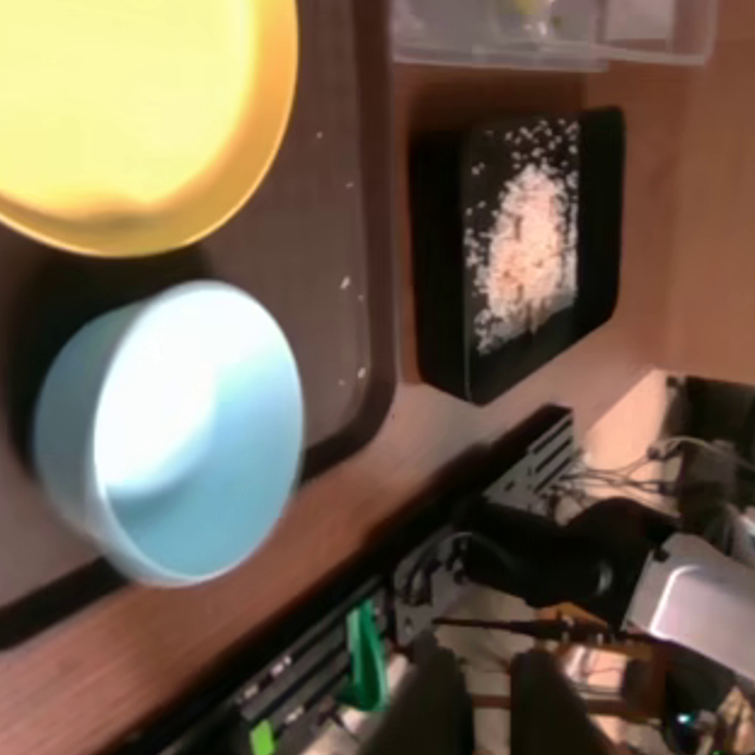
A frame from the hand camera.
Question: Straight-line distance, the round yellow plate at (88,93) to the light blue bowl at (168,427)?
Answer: 14.3 cm.

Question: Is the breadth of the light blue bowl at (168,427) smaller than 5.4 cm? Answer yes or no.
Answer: No.

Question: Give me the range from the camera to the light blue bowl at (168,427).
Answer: 35.9 cm.

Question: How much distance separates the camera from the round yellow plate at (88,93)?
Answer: 29.6 cm.

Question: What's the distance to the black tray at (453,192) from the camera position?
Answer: 47.2 cm.

